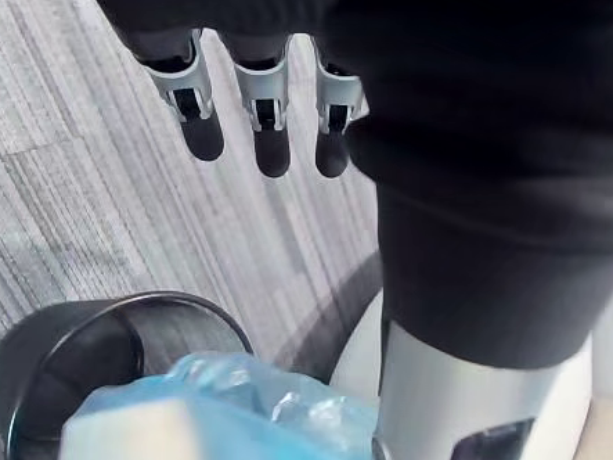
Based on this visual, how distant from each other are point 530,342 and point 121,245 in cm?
58.7

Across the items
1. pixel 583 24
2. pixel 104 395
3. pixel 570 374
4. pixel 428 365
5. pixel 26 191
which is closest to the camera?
pixel 583 24

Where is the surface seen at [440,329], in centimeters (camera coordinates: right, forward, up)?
(2.2, 6.6, -1.6)

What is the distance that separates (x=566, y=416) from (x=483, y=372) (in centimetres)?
68.5

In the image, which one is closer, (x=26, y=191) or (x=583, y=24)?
(x=583, y=24)

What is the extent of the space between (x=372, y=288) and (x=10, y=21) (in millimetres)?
736

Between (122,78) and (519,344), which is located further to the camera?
(122,78)

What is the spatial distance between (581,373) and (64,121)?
0.856 metres

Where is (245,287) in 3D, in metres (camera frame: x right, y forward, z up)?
(-0.099, 0.707, -0.094)

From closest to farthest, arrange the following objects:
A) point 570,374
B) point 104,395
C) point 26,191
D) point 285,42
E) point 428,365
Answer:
1. point 428,365
2. point 285,42
3. point 104,395
4. point 26,191
5. point 570,374

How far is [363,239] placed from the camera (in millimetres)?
908

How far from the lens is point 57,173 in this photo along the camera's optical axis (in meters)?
0.532

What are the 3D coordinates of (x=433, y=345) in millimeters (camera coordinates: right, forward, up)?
(21, 68, -19)

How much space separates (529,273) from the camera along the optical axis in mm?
58

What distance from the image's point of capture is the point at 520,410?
0.073 m

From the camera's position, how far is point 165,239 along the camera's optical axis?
61.7 centimetres

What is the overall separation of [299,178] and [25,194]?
0.415 meters

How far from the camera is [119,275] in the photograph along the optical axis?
0.579m

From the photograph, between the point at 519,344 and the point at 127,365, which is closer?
the point at 519,344

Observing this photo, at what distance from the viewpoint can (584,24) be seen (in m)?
0.042

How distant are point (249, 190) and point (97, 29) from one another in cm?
29.4

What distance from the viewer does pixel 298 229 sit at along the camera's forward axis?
785 millimetres

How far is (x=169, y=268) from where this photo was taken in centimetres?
62.2
